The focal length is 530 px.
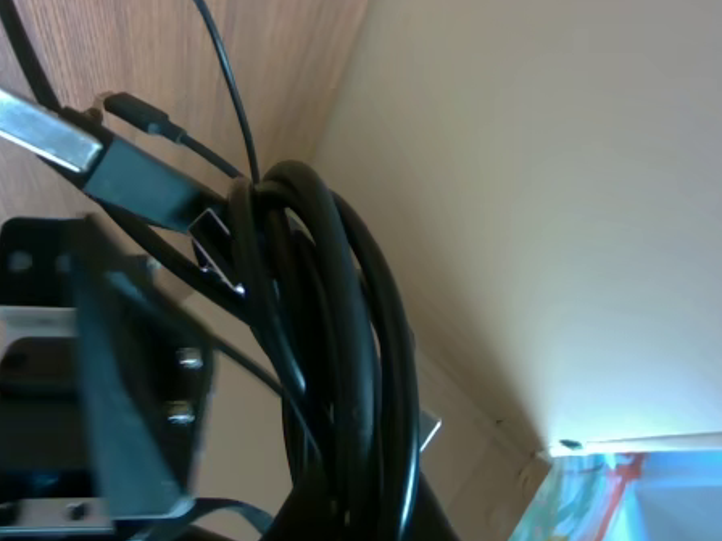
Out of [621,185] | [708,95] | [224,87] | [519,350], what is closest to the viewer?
[708,95]

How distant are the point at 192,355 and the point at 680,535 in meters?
2.903

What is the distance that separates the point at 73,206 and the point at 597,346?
2.281 feet

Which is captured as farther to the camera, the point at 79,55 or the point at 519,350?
the point at 519,350

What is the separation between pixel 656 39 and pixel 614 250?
25.4cm

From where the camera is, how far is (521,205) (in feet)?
2.245

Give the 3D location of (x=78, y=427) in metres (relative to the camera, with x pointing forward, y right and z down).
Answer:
(0.174, -0.095, 0.053)

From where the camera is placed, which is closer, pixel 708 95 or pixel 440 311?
pixel 708 95

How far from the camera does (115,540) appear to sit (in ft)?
0.522

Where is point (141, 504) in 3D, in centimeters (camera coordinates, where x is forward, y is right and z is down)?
(14.0, -5.9, 6.3)

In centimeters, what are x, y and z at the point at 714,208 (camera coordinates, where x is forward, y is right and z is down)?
(51.4, 35.4, -6.2)

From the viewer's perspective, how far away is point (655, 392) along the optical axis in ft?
2.437

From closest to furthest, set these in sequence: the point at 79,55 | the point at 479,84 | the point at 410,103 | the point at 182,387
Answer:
the point at 182,387, the point at 79,55, the point at 479,84, the point at 410,103

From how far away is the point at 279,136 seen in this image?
28.86 inches

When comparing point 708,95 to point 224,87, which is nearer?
point 708,95

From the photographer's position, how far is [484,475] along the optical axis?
1.038 meters

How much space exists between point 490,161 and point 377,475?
64.6 cm

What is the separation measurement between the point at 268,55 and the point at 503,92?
0.264 metres

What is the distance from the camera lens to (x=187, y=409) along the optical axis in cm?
16.2

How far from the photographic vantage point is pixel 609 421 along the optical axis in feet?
2.806

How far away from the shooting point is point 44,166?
40.9 cm

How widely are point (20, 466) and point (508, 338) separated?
827 millimetres

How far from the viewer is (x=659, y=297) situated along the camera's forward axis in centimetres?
62.7
